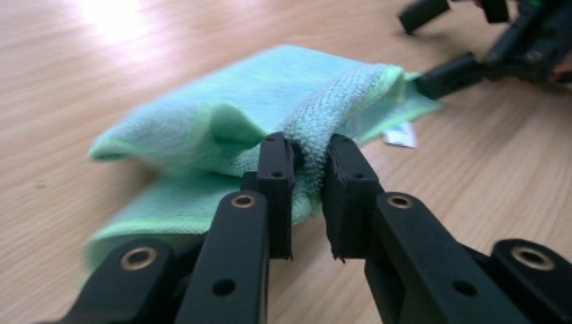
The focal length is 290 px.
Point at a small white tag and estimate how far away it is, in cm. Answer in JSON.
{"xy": [401, 135], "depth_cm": 20.1}
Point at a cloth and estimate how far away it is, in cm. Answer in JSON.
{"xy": [270, 114], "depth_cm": 19.2}
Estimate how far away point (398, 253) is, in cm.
6.2
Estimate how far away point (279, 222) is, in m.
0.084
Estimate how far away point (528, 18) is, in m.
0.186
